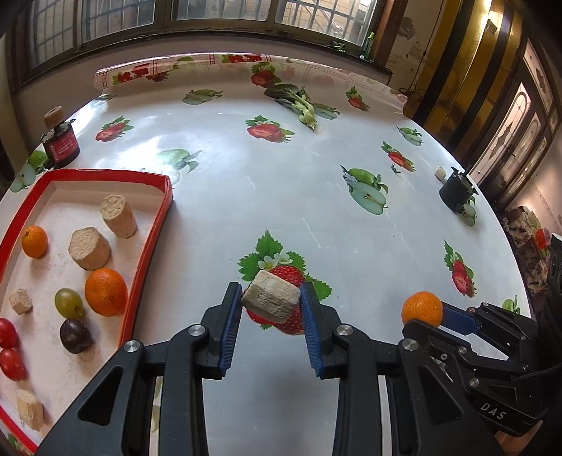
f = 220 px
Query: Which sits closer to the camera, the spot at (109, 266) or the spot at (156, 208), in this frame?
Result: the spot at (109, 266)
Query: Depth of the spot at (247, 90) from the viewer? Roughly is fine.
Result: 43 cm
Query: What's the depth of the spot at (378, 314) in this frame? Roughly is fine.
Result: 18 cm
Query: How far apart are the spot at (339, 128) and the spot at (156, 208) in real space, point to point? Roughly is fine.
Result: 36 cm
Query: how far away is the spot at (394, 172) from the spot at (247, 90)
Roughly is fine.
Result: 36 cm
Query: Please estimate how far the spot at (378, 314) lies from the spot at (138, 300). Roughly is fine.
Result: 21 cm
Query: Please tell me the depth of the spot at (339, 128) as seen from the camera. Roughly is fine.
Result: 39 cm
